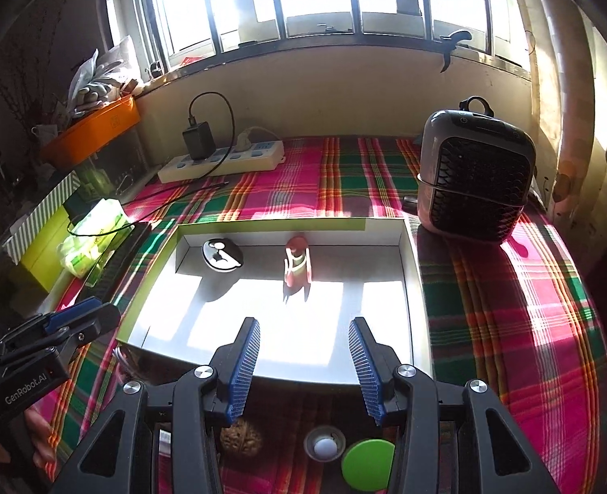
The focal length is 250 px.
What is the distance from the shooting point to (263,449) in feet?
0.417

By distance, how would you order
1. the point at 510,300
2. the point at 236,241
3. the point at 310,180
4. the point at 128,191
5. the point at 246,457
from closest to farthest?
the point at 246,457
the point at 510,300
the point at 236,241
the point at 310,180
the point at 128,191

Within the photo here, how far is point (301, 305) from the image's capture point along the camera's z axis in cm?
20.8

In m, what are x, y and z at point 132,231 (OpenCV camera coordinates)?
(-0.268, -0.027, 0.325)

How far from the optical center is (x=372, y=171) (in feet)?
1.183

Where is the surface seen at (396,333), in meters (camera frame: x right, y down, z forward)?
(0.073, 0.066, 0.177)

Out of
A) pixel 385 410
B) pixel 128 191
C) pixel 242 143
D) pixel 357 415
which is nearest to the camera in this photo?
pixel 385 410

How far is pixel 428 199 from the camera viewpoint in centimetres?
22.1

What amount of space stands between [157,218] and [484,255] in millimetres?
454

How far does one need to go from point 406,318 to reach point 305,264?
99 mm

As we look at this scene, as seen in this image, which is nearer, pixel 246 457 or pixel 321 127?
pixel 246 457

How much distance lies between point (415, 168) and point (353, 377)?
1.088 feet

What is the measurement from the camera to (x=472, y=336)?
0.161m

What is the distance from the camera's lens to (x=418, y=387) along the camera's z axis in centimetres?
6.5

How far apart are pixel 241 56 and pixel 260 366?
526 mm

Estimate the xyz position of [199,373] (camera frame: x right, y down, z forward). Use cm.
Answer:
(-3.6, 4.3, 7.2)

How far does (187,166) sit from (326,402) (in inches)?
17.66

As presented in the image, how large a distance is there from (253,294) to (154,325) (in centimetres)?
10.6

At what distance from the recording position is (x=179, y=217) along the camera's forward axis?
339 mm

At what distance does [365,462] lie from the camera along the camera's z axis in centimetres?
9.4

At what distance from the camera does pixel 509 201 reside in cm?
17.2

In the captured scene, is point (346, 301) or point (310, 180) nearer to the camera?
point (346, 301)

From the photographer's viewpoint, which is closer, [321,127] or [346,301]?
[346,301]
